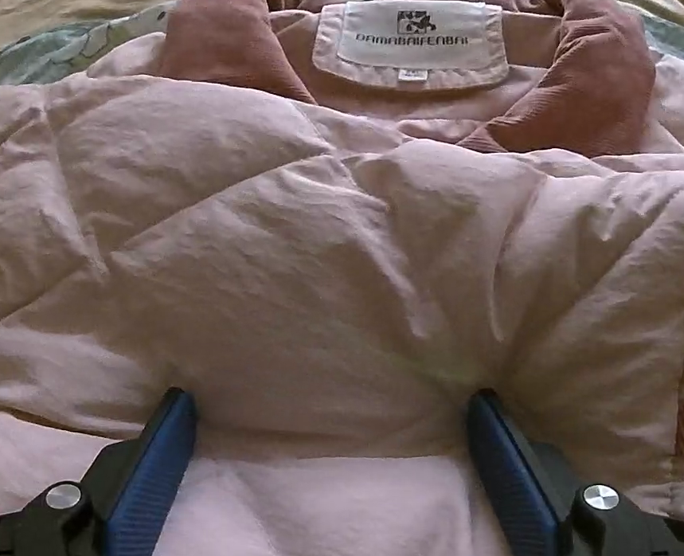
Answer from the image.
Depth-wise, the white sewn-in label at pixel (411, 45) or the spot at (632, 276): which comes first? the spot at (632, 276)
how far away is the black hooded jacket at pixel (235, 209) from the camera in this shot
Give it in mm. no black hooded jacket in view
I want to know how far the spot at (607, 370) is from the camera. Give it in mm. 91 mm
